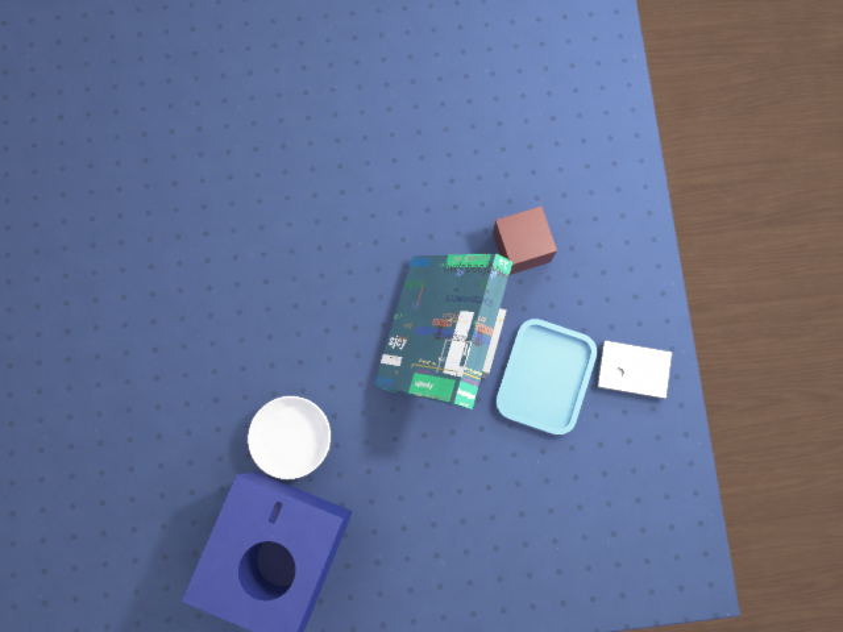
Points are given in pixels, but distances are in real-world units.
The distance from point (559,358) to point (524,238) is 13.3 cm.
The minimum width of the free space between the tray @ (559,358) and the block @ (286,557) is 18.1 cm.
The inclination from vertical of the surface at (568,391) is 89 deg.
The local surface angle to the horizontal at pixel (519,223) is 0 deg.
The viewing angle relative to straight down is 10 deg.
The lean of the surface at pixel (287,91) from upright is 90 deg.
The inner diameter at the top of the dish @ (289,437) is 8.0 cm.
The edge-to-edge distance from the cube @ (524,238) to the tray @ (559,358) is 5.4 cm.
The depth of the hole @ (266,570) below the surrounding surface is 7.2 cm.
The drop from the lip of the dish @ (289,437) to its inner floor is 2.0 cm.
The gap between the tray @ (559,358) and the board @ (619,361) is 0.6 cm.
